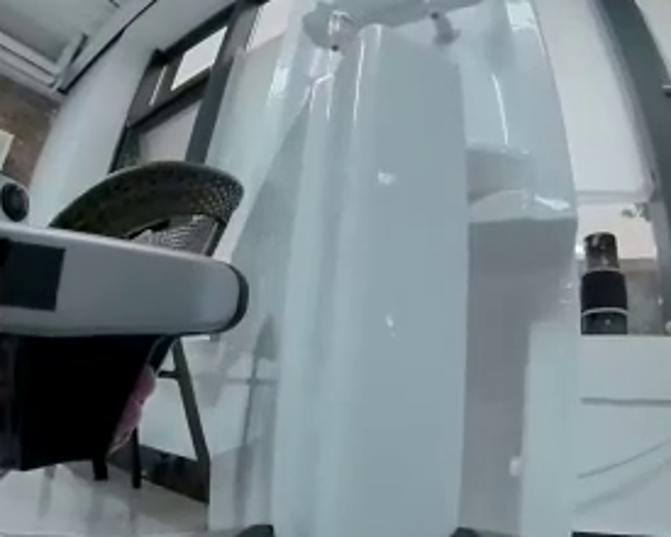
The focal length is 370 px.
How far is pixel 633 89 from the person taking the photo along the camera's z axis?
80.9 centimetres

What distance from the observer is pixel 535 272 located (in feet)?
0.849

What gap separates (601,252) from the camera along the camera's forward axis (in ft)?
2.149

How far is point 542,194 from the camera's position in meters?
0.240

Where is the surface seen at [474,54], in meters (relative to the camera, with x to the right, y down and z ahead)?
(0.134, -0.222, 0.349)

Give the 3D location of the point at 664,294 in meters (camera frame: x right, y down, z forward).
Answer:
(0.726, 0.020, 0.647)

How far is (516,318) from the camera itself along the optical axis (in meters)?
0.257

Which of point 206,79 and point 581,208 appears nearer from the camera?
point 581,208

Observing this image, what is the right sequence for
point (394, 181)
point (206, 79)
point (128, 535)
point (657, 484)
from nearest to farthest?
point (394, 181)
point (657, 484)
point (128, 535)
point (206, 79)

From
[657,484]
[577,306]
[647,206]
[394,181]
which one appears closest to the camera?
[394,181]

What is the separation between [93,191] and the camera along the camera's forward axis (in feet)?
1.455

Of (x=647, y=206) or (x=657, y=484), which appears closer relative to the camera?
(x=657, y=484)

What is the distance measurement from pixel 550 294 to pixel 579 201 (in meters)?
0.767

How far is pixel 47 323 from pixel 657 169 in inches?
42.23

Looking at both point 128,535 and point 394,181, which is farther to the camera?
point 128,535

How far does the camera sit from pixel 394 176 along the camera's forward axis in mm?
108

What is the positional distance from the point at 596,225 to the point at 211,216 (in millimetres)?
866

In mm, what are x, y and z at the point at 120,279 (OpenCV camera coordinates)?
(-58, 1, 94)

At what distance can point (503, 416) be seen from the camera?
0.240 metres

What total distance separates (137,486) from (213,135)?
1.556 m

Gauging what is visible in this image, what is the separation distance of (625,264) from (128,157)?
8.808 ft

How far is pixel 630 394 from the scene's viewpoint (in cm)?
39.8

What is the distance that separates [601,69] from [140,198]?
3.999ft
